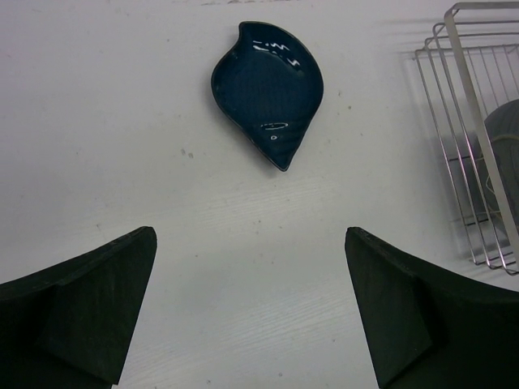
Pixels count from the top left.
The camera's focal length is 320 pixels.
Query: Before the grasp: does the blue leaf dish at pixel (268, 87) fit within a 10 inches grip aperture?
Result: yes
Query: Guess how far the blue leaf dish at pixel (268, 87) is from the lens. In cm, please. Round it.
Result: 43 centimeters
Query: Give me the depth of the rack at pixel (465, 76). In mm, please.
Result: 443 millimeters
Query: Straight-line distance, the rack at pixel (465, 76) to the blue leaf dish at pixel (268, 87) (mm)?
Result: 281 millimeters
